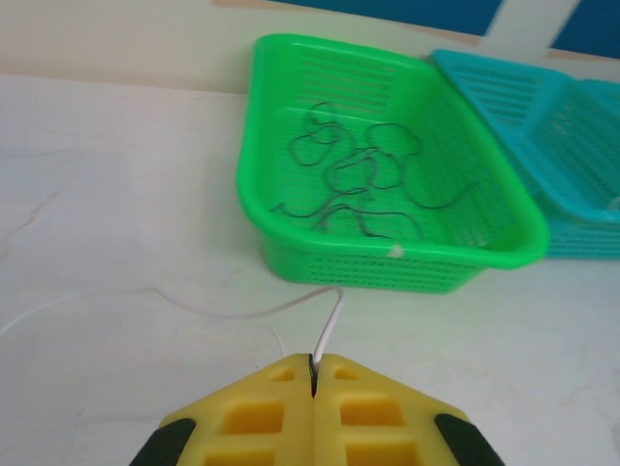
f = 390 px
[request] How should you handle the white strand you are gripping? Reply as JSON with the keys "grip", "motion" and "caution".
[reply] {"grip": "keep the jaws closed firmly on the strand", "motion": "lift slowly and smoothly", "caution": "let the loose end trail freely and avoid snagging it"}
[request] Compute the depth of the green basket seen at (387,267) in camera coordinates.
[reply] about 12.3 inches
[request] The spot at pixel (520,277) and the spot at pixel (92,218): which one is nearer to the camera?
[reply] the spot at pixel (92,218)
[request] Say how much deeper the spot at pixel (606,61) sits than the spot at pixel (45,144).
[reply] about 10.2 inches
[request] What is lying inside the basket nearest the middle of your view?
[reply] Some thin, dark, tangled strands are lying inside the green basket.
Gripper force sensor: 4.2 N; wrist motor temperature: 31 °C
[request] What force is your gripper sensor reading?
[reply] 4.2 N
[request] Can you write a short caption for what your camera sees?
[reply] A yellow gripper holds a white strand in front of plastic baskets on a pale surface.
